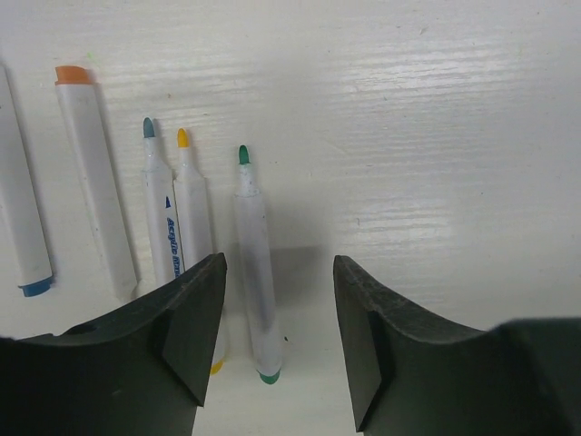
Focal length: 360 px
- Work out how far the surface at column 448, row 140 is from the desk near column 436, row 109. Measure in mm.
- 14 millimetres
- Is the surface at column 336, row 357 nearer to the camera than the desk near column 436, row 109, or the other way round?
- The desk near column 436, row 109
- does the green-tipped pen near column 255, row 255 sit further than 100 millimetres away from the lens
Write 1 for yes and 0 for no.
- 1
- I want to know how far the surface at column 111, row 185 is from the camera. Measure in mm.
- 146 millimetres
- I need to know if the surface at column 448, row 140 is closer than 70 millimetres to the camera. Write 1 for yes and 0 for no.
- 0
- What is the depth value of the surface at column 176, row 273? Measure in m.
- 0.15 metres
